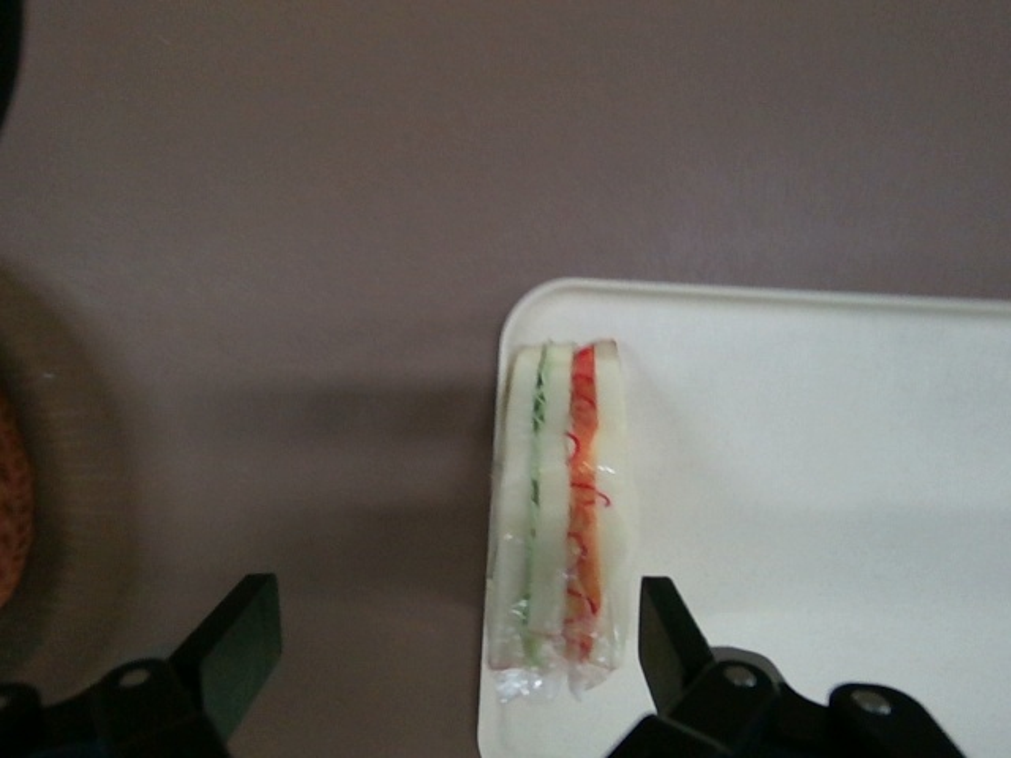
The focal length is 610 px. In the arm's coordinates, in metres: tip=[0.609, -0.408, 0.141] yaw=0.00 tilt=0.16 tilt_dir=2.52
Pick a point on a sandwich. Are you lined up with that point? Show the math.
Sandwich: pixel (564, 518)
Going straight down, the gripper lands at: (500, 511)
Error right in the picture: about 0.025 m
Error up in the picture: about -0.002 m
Picture right, in the arm's axes = (cos(yaw), sin(yaw)) = (cos(0.00), sin(0.00)) = (1.000, 0.000)
Picture up, in the arm's axes = (-sin(yaw), cos(yaw)) = (0.000, 1.000)
Move = error right * picture right + error up * picture up = 0.025 * (1.000, 0.000) + (-0.002) * (0.000, 1.000) = (0.025, -0.002) m
Goal = tip + move = (0.609, -0.408) + (0.025, -0.002) = (0.634, -0.410) m
Distance to move = sqrt(0.025^2 + (-0.002)^2) = 0.025 m
Lined up (within 0.02 m)? 0.025 >= 0.02, so no
